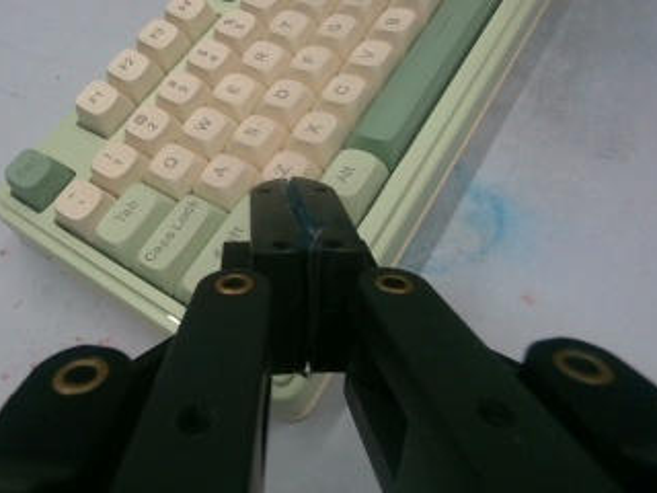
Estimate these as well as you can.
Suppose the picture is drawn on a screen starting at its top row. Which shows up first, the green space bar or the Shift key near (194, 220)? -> the green space bar
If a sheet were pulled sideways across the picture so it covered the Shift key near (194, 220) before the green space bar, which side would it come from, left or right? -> left
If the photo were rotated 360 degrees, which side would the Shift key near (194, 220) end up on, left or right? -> left
